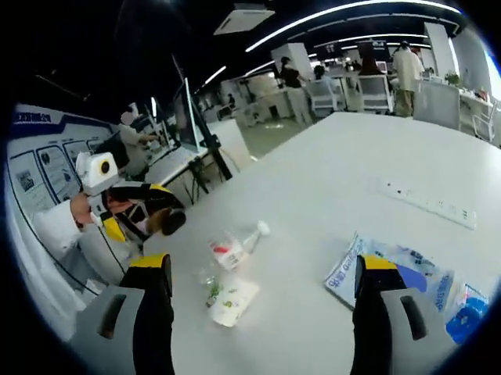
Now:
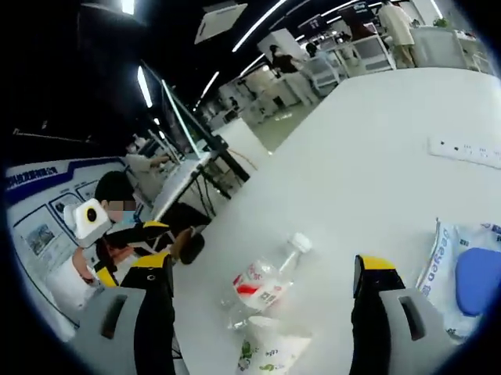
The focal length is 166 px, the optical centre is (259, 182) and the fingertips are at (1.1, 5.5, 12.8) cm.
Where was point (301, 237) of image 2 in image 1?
[263, 224]
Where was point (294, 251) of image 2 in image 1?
[256, 232]
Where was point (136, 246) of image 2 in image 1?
[136, 203]
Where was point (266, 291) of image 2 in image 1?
[233, 253]
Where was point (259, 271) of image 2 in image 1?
[231, 239]
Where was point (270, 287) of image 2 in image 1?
[236, 252]
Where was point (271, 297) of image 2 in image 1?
[235, 260]
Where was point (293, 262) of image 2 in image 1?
[254, 239]
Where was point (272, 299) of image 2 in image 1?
[235, 262]
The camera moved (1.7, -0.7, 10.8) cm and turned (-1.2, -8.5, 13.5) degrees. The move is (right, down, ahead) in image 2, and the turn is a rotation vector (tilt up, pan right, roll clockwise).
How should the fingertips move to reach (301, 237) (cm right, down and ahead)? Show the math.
Match in image 1: (263, 224)
Lens distortion: too large to triangulate
Estimated depth ≈ 19.8 cm
Right of the camera ≈ 5.3 cm
Down from the camera ≈ 7.0 cm
Offset = (right, down, depth) - fingertips = (5.3, 7.0, 19.8) - (1.1, 5.5, 12.8) = (4.2, 1.5, 7.0) cm
Between the fingers? no
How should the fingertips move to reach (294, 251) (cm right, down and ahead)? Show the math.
Match in image 1: (256, 232)
Lens distortion: too large to triangulate
Estimated depth ≈ 19.2 cm
Right of the camera ≈ 4.4 cm
Down from the camera ≈ 8.6 cm
Offset = (right, down, depth) - fingertips = (4.4, 8.6, 19.2) - (1.1, 5.5, 12.8) = (3.3, 3.1, 6.4) cm
Between the fingers? no
